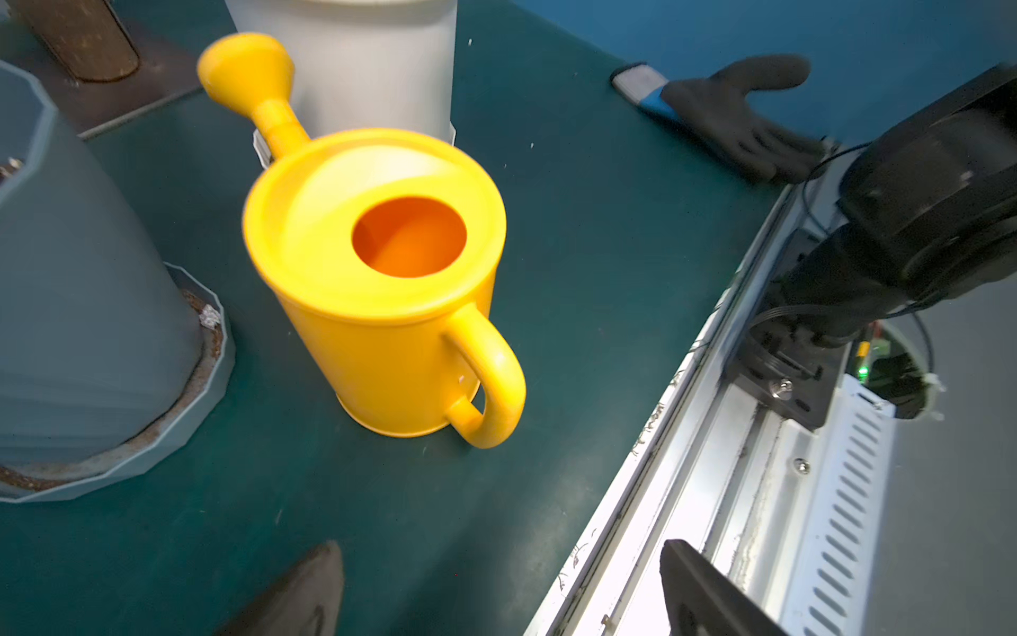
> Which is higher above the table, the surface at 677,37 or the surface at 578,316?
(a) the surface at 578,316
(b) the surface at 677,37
b
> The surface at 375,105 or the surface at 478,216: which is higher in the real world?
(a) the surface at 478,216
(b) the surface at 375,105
a
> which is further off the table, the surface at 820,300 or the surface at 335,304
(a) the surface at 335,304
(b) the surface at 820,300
a
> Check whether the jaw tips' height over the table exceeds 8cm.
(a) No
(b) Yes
b
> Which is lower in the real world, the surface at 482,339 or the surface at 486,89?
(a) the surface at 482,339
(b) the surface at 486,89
b
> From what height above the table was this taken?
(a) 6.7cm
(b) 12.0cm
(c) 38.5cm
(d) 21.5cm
d
